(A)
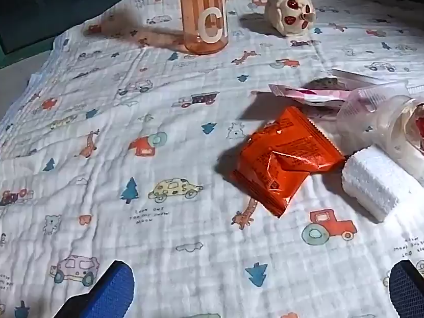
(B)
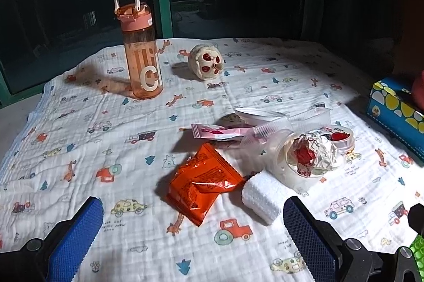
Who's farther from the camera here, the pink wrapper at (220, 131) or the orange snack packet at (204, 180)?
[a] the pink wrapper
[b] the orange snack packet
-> [a] the pink wrapper
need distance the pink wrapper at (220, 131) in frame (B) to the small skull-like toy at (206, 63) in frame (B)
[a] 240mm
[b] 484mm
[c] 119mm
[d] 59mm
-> [a] 240mm
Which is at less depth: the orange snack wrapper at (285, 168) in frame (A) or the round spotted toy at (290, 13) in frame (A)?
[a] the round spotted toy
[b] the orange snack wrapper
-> [b] the orange snack wrapper
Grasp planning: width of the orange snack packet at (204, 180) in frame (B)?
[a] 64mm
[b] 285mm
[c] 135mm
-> [a] 64mm
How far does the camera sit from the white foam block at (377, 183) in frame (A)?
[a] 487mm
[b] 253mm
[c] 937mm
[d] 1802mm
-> [b] 253mm
